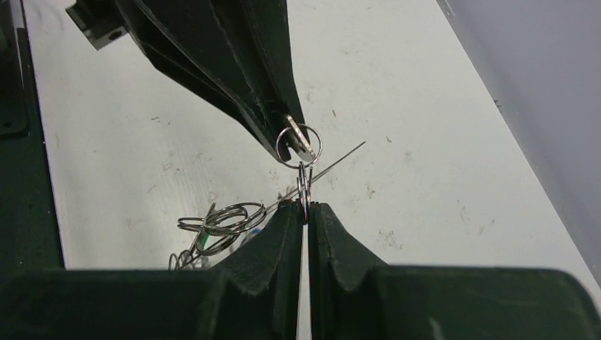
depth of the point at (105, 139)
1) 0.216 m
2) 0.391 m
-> 2
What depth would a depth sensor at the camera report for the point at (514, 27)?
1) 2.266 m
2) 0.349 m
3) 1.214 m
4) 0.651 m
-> 4
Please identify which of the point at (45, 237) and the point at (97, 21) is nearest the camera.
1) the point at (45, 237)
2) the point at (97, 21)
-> 2
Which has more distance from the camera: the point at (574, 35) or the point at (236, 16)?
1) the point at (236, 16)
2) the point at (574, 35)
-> 2
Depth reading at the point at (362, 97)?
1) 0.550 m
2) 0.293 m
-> 1
